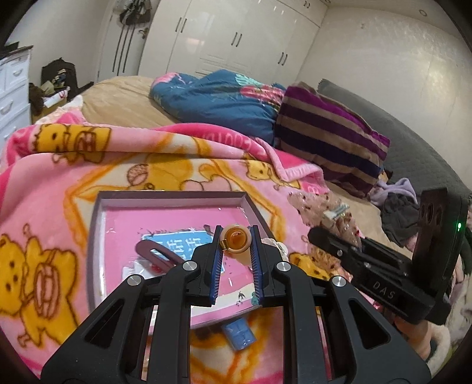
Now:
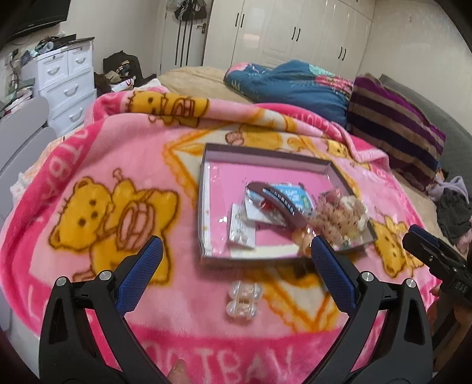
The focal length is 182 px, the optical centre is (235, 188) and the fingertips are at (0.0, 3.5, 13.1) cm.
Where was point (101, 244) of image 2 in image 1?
[26, 310]
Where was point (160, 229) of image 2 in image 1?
[65, 296]
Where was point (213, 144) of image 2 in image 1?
[106, 191]
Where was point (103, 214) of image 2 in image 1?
[21, 277]
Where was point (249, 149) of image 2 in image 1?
[145, 193]
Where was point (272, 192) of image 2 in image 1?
[161, 252]
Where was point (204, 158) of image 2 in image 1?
[98, 209]
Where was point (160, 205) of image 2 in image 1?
[62, 268]
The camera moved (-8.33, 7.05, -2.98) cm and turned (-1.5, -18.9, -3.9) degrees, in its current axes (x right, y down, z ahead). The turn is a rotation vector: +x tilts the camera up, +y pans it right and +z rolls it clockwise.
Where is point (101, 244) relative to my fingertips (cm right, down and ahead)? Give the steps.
Same point in image 1: (26, 310)
Lens distortion: too large to triangulate
Estimated depth ≈ 18.6 cm
Right of the camera ≈ -17.9 cm
Down from the camera ≈ 7.5 cm
Offset = (right, down, depth) − fingertips = (-17.9, 7.5, 18.6) − (0.0, 3.5, 13.1) = (-17.9, 4.0, 5.5) cm
Is that point where the fingertips would close? no
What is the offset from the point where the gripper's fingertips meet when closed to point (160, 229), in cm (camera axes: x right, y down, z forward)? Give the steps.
Same point in image 1: (65, 296)
Lens distortion: too large to triangulate
Estimated depth ≈ 23.0 cm
Right of the camera ≈ -10.4 cm
Down from the camera ≈ 5.7 cm
Offset = (right, down, depth) − fingertips = (-10.4, 5.7, 23.0) − (0.0, 3.5, 13.1) = (-10.4, 2.2, 9.9) cm
Is that point where the fingertips would close? no
